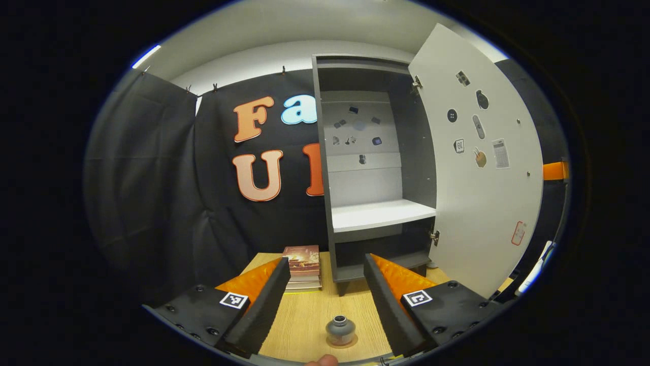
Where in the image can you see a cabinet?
<376, 168>
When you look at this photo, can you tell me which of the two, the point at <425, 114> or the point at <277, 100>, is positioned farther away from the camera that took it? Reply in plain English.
For the point at <425, 114> versus the point at <277, 100>, the deeper object is the point at <277, 100>.
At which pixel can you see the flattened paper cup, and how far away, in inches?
The camera can't see the flattened paper cup from here.
